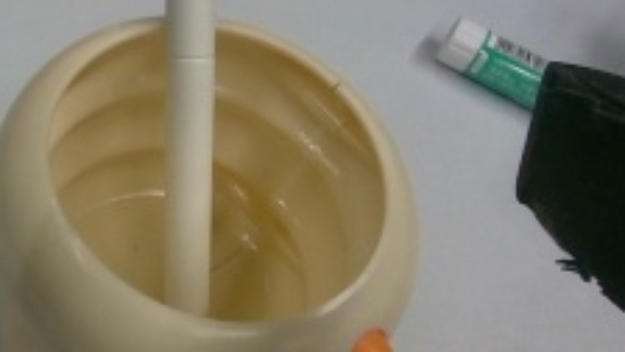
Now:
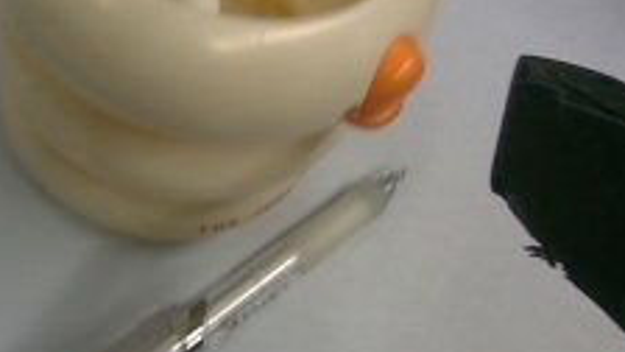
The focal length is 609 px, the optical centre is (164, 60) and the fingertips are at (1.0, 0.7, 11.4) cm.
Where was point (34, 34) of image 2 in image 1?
[26, 300]
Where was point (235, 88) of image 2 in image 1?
out of view
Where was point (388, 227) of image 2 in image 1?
out of view
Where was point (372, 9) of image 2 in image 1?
[345, 301]
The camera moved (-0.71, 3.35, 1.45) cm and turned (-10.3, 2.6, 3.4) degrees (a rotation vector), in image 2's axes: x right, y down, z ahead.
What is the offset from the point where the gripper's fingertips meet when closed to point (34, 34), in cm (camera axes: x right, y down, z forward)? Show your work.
Match in image 1: (26, 300)
Lens distortion: small
Corrected for the turn = (26, 300) rotated by (10.3, -2.6, -3.4) degrees = (16, 191)
Parallax in y = 191 - 34 = 157 px
Pixels from centre = 191 - 60 = 131 px
Depth = (focal length * move down - pixels from centre * move ahead) / parallax = (609 * 3.35 - 131 * 1.45) / 157 = (2040.15 - 189.95) / 157 = 1850.2 / 157 = 11.8 cm
Right of the camera = (x - centre x) * depth / focal length = (34 - 164) * 11.8 / 609 = -2.5 cm
Down from the camera = (y - centre y) * depth / focal length = (34 - 60) * 11.8 / 609 = -0.5 cm
From the fingertips = (right, down, depth) - fingertips = (-2.5, -0.5, 11.8) - (1.0, 0.7, 11.4) = (-3.5, -1.2, 0.4) cm
Between the fingers? maybe
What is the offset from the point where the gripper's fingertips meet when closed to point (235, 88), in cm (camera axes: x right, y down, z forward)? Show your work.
Match in image 1: out of view, so can't triangulate
Depth by eye ~ 10.7 cm
Right of the camera = (x - centre x) * depth / focal length = (235 - 164) * 10.7 / 609 = 1.2 cm
Down from the camera = (y - centre y) * depth / focal length = (88 - 60) * 10.7 / 609 = 0.5 cm
From the fingertips = (right, down, depth) - fingertips = (1.2, 0.5, 10.7) - (1.0, 0.7, 11.4) = (0.2, -0.2, -0.7) cm
Between the fingers? yes
